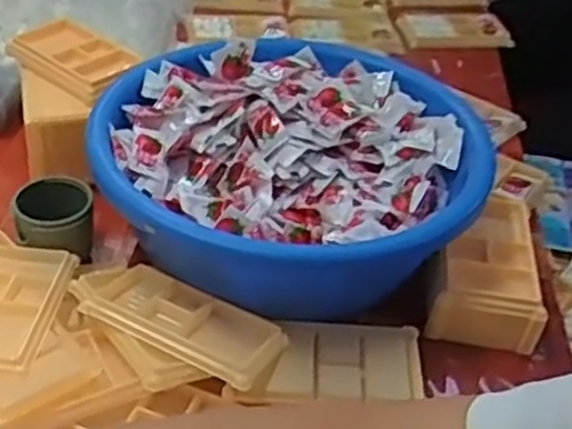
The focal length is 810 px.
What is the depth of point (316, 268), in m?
0.63
